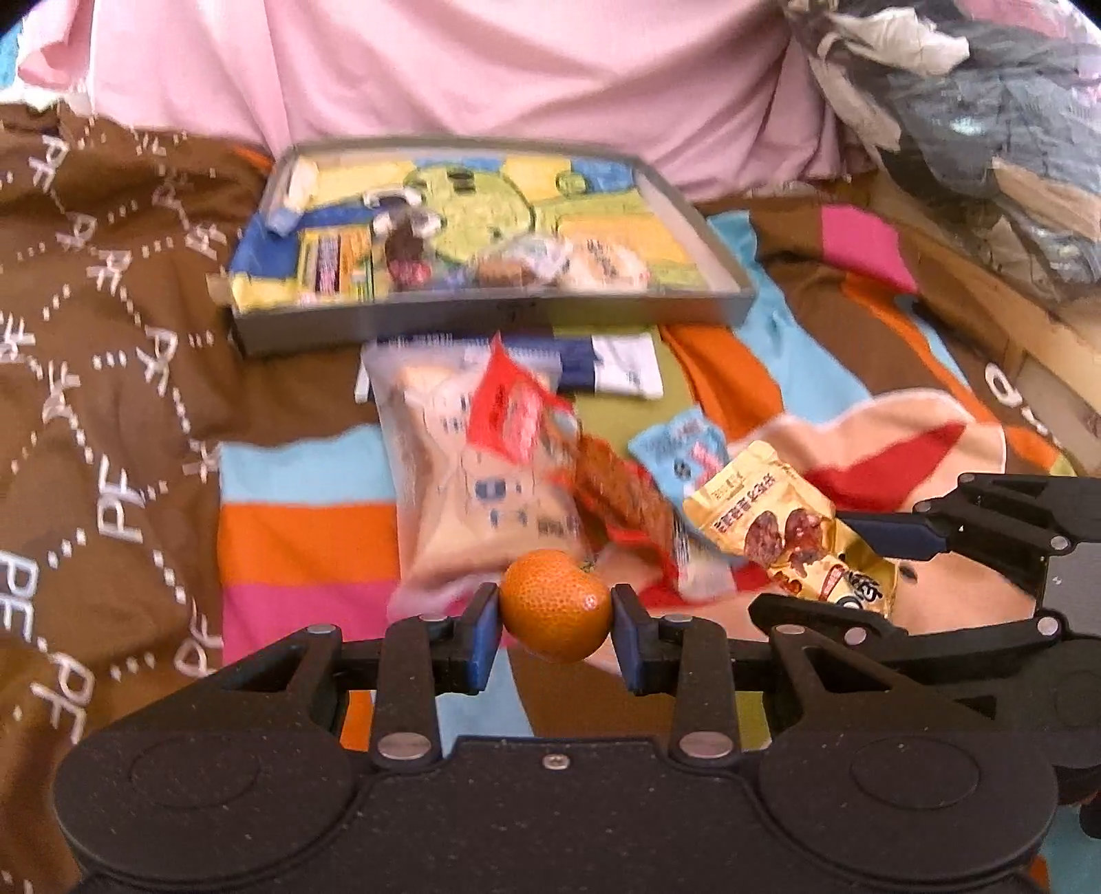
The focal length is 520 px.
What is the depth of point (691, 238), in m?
0.403
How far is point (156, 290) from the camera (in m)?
0.210
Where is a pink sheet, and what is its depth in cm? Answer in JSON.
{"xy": [705, 88], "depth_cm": 43.4}
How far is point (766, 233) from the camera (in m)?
0.378
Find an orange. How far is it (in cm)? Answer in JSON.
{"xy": [556, 606], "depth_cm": 14.0}
